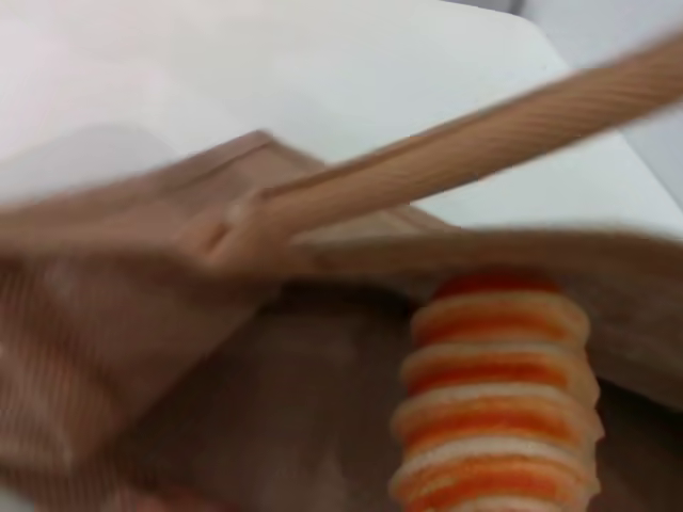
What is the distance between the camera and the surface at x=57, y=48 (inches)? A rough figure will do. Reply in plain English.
Seen from the camera, the surface at x=57, y=48 lies at a depth of 17 in.
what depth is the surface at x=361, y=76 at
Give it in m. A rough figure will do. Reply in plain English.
Seen from the camera, the surface at x=361, y=76 lies at a depth of 0.52 m.
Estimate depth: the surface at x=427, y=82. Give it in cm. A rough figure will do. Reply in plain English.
From the viewpoint of this photo, the surface at x=427, y=82 is 55 cm away.
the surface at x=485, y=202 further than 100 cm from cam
No.
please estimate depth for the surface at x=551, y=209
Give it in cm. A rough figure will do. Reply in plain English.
The distance from the camera to the surface at x=551, y=209 is 45 cm.
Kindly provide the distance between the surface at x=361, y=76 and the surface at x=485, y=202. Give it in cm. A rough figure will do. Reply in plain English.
The segment joining the surface at x=361, y=76 and the surface at x=485, y=202 has a length of 16 cm.
